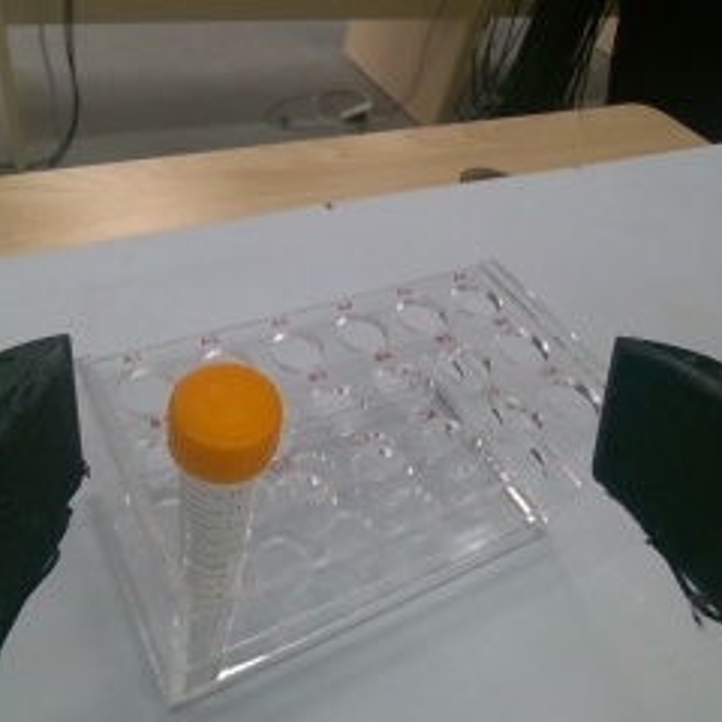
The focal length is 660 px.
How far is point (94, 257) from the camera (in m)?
0.326
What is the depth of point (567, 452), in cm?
19.1
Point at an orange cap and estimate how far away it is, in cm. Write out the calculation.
Location: (224, 401)
Endpoints: (225, 365), (225, 482)
Apparent size = 482 − 365 = 117 px
Actual size ≈ 2.2 cm
Depth = focal length × actual size / apparent size = 660 × 2.2 / 117 = 12.4 cm
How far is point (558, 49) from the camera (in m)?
1.357
